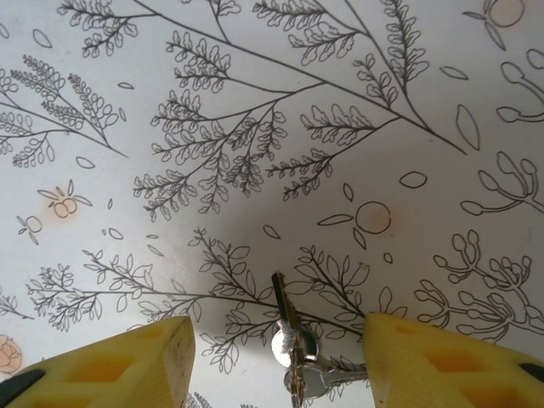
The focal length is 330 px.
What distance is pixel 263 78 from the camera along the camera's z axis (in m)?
0.086

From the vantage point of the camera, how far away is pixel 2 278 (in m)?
0.117

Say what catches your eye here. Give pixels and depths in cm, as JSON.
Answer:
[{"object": "bench", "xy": [256, 102], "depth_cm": 8.7}, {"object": "key", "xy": [288, 334], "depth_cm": 9.9}]

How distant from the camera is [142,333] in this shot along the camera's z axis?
0.080 metres

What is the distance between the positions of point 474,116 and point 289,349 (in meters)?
0.080

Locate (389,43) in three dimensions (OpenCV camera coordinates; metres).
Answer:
(0.027, -0.038, 0.078)

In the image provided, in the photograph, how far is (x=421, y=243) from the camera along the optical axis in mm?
86

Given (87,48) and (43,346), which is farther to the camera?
(43,346)

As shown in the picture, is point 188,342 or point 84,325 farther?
point 84,325

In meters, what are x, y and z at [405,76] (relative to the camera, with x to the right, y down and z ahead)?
(0.031, -0.030, 0.079)

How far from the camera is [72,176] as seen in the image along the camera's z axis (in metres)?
0.103

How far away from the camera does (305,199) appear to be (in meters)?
0.090

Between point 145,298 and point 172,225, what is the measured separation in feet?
0.090

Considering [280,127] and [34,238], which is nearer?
[280,127]

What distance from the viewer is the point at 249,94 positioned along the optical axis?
87mm

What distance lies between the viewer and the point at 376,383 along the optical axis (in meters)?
0.084

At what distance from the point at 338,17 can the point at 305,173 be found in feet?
0.127
